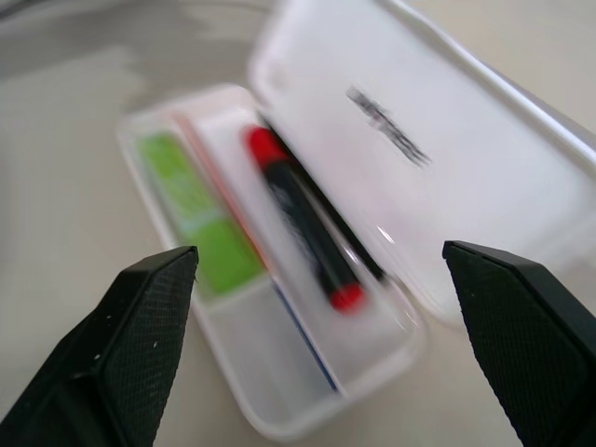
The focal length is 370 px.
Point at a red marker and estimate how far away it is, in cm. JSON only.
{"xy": [333, 274], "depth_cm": 18.4}
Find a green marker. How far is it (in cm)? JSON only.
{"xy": [187, 191], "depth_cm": 22.2}
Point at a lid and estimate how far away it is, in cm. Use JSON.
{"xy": [429, 153], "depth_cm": 16.6}
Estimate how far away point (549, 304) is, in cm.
6.4
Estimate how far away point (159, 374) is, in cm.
7.4
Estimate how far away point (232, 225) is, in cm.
20.9
